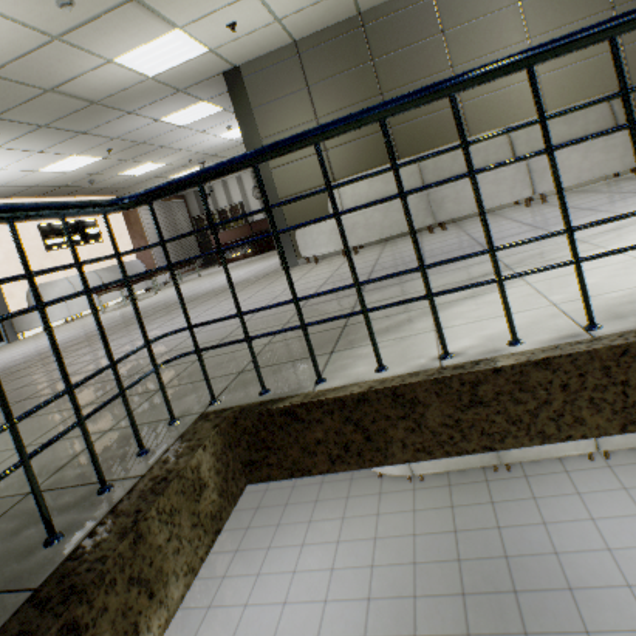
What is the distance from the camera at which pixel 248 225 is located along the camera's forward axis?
16.9m

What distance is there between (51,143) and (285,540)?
297 inches

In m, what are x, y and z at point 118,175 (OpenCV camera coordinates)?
(-5.36, -3.82, 12.51)

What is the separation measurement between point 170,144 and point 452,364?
10.8m

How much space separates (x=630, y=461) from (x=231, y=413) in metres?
6.73

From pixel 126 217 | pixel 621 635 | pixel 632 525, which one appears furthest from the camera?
pixel 126 217

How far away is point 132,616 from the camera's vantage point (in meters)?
1.27

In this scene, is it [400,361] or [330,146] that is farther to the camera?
[330,146]

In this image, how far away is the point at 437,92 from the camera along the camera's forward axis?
67.8 inches

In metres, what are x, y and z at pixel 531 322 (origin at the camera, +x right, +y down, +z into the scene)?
(0.85, 0.01, 2.10)

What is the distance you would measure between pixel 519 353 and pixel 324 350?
39.5 inches

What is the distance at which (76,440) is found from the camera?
2236 millimetres

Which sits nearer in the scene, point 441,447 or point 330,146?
point 441,447

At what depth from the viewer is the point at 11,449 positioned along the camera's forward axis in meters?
2.38

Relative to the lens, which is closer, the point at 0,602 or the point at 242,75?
the point at 0,602

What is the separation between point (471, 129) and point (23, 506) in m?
7.15

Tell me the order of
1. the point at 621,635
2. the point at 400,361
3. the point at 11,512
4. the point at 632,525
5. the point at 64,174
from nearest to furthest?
the point at 11,512 → the point at 400,361 → the point at 621,635 → the point at 632,525 → the point at 64,174

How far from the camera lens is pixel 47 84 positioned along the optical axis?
5796mm

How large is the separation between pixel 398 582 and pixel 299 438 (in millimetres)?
4759

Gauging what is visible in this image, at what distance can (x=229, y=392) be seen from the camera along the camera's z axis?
2.31 meters

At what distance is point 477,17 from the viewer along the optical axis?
22.2ft

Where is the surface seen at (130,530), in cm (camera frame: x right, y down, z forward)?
(-51, 57, 133)

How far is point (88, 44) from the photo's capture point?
5.16 metres
